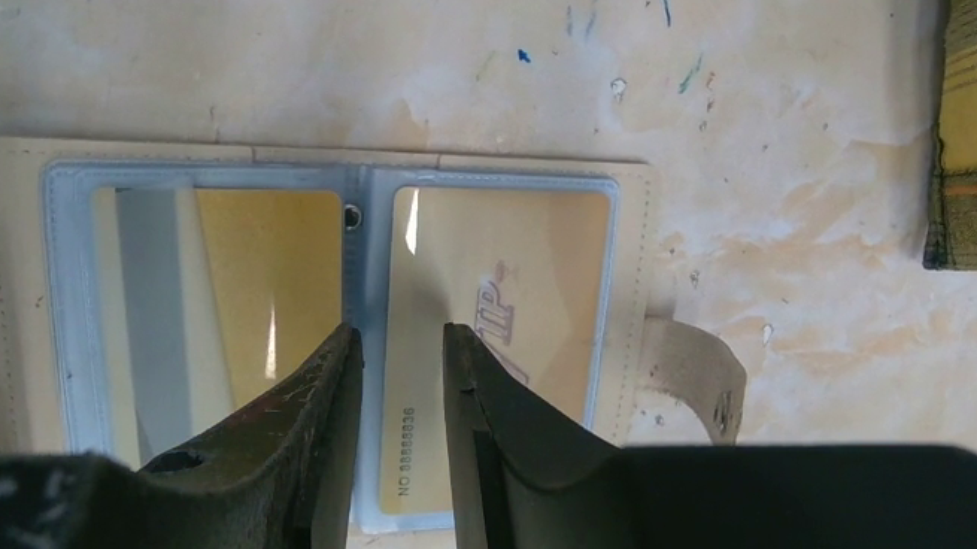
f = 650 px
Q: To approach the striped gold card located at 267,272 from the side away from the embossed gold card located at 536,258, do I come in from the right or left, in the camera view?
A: left
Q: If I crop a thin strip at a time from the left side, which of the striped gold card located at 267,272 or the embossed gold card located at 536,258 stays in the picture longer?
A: the embossed gold card
